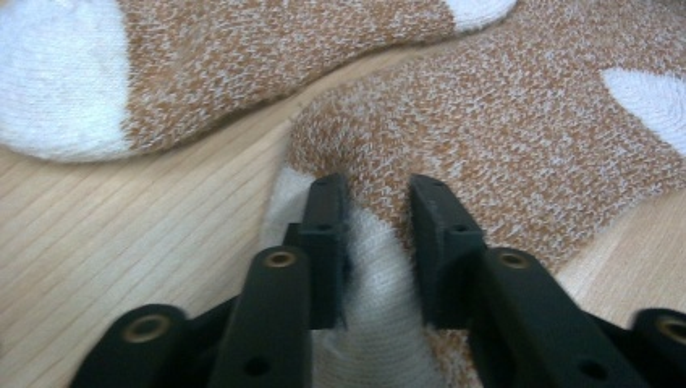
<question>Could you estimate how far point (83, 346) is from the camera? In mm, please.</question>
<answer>93 mm.</answer>
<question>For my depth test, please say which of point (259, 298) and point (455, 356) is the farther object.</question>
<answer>Point (455, 356).</answer>
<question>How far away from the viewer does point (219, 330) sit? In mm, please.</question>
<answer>67 mm.</answer>
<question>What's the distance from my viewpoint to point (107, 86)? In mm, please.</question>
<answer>113 mm.</answer>
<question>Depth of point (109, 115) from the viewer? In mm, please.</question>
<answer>110 mm.</answer>
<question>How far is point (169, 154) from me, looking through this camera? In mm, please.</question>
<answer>117 mm.</answer>
